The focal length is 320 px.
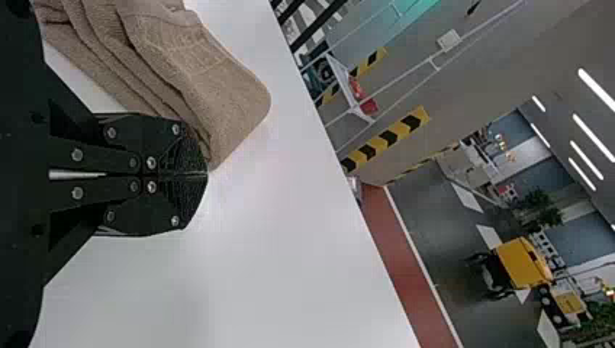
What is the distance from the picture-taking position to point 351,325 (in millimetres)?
363

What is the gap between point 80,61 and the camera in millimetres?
281

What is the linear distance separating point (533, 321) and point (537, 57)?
537.3 cm

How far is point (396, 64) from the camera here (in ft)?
7.631

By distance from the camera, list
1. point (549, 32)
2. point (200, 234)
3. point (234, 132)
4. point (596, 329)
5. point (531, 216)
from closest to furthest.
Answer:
1. point (200, 234)
2. point (234, 132)
3. point (549, 32)
4. point (596, 329)
5. point (531, 216)

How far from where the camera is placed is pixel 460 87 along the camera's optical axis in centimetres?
200.8

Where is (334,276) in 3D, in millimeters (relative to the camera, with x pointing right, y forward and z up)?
(27, 388, -128)

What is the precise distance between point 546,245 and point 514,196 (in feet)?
9.646

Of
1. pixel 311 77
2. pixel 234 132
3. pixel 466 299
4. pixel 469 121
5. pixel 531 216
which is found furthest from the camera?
pixel 531 216

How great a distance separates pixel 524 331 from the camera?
4580mm

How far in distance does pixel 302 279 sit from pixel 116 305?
7.32 inches

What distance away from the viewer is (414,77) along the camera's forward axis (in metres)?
2.193

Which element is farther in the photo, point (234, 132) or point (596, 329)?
point (596, 329)

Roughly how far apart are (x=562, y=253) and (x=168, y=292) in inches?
629.93

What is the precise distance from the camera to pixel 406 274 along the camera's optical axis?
8.375 feet

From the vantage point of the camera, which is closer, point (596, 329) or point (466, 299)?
point (466, 299)

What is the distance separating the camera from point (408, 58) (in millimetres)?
2270

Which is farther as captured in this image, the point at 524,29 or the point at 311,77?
the point at 311,77

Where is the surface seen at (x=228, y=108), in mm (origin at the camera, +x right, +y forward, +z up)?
(-95, 356, 73)

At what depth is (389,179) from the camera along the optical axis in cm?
294.3

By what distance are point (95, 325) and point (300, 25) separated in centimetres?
441.1

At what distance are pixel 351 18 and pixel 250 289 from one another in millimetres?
2809

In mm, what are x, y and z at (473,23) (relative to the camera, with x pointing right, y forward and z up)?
(1040, 2013, 960)
